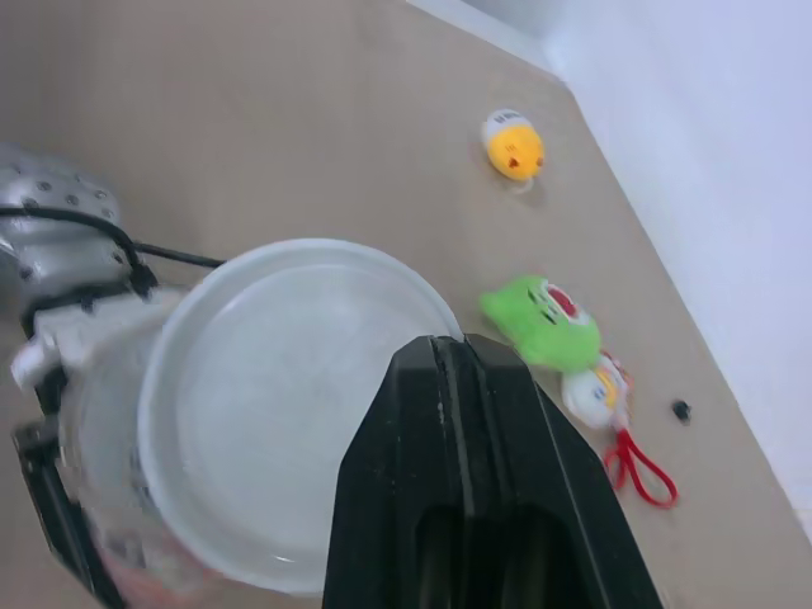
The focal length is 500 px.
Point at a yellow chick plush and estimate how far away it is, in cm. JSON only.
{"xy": [514, 146], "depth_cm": 55.0}
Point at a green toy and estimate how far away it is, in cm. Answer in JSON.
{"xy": [553, 335], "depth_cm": 40.6}
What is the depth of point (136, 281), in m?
0.254
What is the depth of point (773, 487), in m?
0.535
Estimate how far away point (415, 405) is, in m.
0.068
